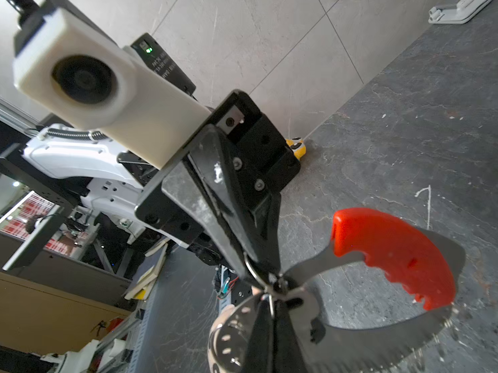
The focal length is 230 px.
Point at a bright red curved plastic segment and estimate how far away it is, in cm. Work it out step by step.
Location: (397, 248)
Opposite edges: (384, 271), (412, 226)
Size in pixels = sqrt((412 - 384)^2 + (271 - 226)^2) = 53 px
True size ≈ 2.4 cm
Distance = focal length * true size / size in pixels = 230 * 2.4 / 53 = 10.4 cm
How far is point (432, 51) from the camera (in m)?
0.49
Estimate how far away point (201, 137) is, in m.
0.13
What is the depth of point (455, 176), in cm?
32.0
